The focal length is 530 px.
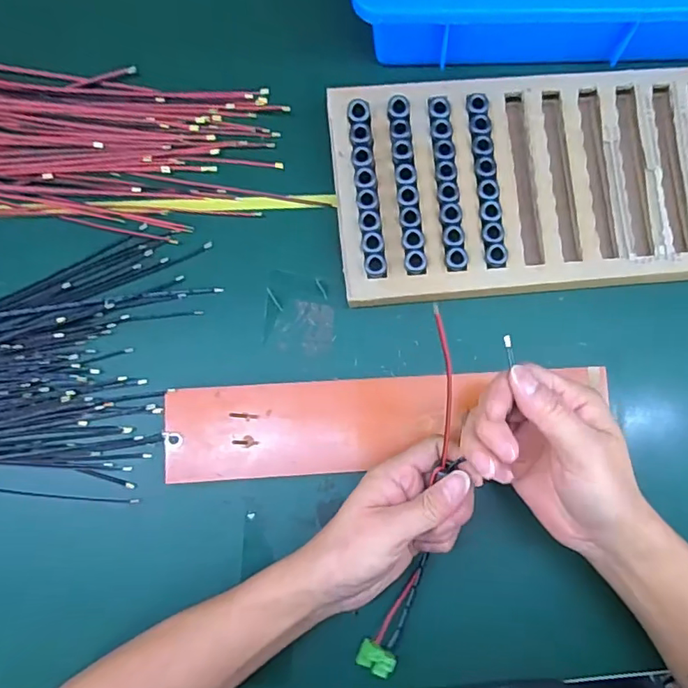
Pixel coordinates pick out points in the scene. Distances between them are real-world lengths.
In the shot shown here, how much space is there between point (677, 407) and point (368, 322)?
10.40 inches

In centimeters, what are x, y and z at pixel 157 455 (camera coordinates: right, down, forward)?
(-13.7, 8.8, 43.0)

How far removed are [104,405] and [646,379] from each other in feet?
1.409

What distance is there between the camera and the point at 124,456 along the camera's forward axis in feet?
1.426

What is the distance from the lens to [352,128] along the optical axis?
43.8cm

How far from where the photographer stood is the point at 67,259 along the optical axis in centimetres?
46.9

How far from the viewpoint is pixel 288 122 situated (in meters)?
0.471

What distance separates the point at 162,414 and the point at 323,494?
0.138 m

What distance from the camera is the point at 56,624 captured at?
38.22 inches

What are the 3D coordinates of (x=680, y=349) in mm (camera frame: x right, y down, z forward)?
(279, 4, 400)

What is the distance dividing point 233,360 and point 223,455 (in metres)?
0.076

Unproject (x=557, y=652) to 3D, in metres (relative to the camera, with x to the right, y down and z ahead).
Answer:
(0.164, 0.239, 0.370)

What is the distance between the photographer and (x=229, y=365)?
44.5cm

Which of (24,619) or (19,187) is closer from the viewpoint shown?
(19,187)

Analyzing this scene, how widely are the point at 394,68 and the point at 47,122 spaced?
11.07 inches

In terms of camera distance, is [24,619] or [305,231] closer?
[305,231]

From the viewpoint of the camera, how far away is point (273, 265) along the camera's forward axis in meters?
0.453

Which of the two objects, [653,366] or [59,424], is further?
[59,424]

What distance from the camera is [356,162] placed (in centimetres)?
43.0

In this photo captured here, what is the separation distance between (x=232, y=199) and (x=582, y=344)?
0.309 meters

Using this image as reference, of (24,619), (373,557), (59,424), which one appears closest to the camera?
(373,557)

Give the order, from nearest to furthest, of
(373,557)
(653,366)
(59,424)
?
1. (373,557)
2. (653,366)
3. (59,424)

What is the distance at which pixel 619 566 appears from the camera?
1.014 feet
